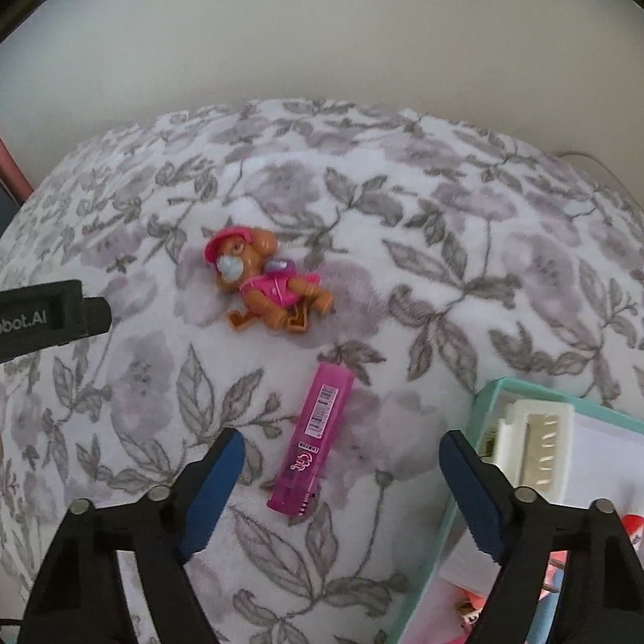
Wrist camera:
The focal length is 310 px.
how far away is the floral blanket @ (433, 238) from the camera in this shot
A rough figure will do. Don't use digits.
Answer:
Nineteen centimetres
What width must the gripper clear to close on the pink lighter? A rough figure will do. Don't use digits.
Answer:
Two centimetres
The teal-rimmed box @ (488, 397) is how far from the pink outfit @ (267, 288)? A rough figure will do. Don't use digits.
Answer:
Thirteen centimetres
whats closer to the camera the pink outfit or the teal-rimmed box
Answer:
The teal-rimmed box
